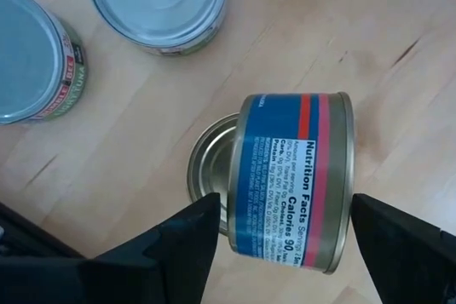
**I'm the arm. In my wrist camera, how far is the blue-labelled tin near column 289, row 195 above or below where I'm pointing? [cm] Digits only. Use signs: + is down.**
-1

